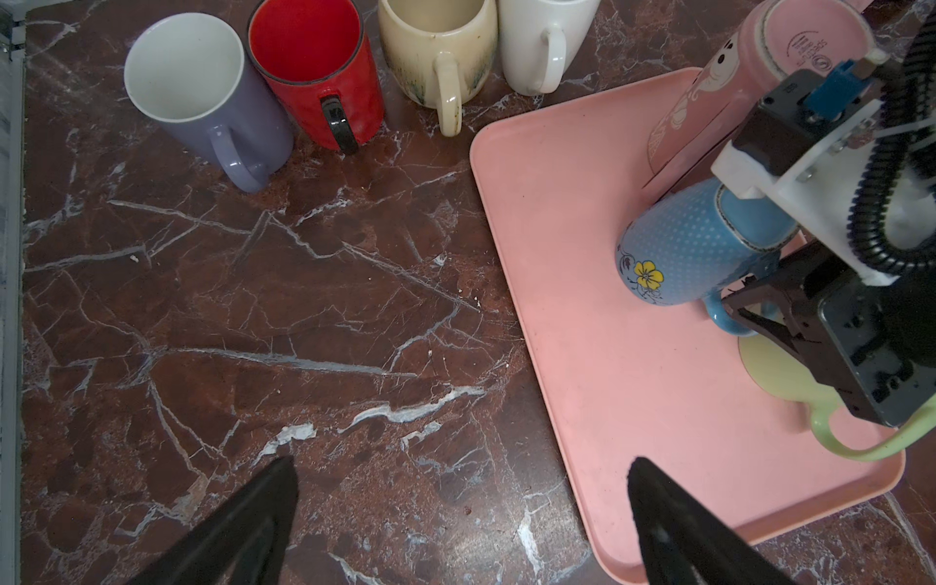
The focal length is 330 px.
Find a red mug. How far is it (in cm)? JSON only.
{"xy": [307, 39], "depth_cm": 28.4}
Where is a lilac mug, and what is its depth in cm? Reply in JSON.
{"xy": [193, 84], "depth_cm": 27.2}
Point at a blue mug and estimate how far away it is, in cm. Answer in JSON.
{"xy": [707, 238], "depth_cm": 22.7}
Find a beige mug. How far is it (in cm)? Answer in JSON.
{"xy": [437, 37], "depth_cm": 24.3}
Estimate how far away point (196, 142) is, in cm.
25.1
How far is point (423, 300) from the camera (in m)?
0.30
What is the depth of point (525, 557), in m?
0.26
